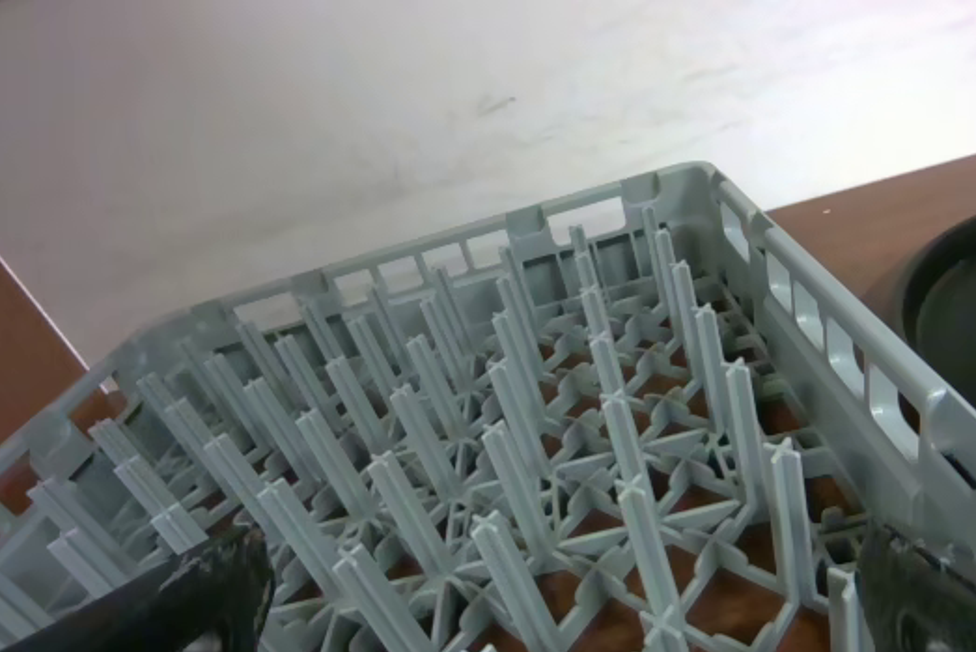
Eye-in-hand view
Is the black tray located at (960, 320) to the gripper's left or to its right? Right.
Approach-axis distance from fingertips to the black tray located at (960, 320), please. 27.3cm.
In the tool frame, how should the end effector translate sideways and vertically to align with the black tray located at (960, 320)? 24.6cm right, 8.3cm down.
